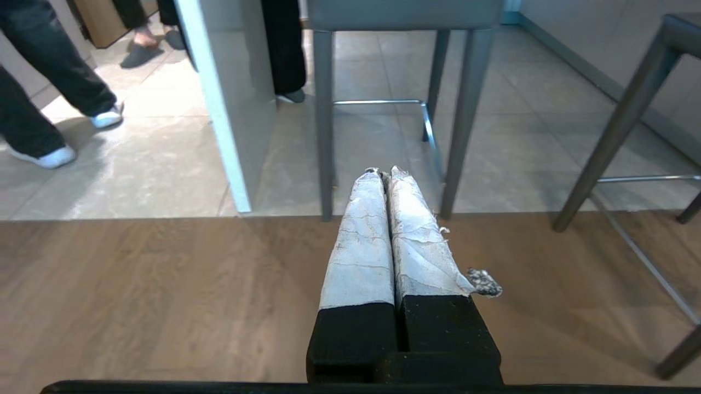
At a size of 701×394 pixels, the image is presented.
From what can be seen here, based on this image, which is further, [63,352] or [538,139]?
[538,139]

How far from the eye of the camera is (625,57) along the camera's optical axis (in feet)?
4.790

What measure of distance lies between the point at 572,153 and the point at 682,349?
793mm

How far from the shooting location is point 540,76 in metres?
1.762

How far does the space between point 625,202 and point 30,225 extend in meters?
1.778

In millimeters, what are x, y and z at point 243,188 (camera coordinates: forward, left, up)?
(984, 297, 34)

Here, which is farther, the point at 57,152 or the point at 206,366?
the point at 57,152

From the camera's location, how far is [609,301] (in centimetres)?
84.0

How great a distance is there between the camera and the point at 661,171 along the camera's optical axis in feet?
3.962

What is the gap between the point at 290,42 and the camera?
1.384 metres

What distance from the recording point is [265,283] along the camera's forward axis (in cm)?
87.3

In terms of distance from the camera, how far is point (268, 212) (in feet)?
3.433

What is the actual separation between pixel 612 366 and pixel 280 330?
70.3 centimetres

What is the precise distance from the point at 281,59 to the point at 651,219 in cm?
136.5

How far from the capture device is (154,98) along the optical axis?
1.608 metres

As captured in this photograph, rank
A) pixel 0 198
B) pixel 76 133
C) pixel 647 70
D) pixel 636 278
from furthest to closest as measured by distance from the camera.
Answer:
pixel 76 133 → pixel 0 198 → pixel 636 278 → pixel 647 70

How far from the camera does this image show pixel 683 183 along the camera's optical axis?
1159 mm

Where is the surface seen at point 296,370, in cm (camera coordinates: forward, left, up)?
(72.1, 11.0, -34.6)

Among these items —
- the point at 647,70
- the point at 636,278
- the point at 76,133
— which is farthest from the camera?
the point at 76,133

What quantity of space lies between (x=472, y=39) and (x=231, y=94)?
566 millimetres

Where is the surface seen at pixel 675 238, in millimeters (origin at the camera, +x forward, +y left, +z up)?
(981, -909, -106)

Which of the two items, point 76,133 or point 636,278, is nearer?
point 636,278

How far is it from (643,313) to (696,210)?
411 millimetres
